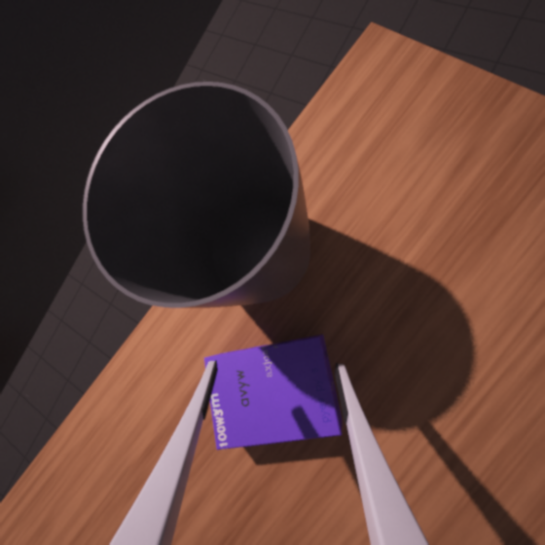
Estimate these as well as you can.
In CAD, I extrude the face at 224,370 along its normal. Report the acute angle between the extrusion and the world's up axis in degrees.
0°
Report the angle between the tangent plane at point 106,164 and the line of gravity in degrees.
2°
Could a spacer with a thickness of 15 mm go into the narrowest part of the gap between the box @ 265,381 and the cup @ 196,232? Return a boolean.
true
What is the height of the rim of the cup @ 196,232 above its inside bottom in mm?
114 mm
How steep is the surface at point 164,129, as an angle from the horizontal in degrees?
87°
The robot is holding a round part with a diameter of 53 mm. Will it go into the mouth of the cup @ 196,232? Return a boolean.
true
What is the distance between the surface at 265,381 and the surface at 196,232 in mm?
114 mm
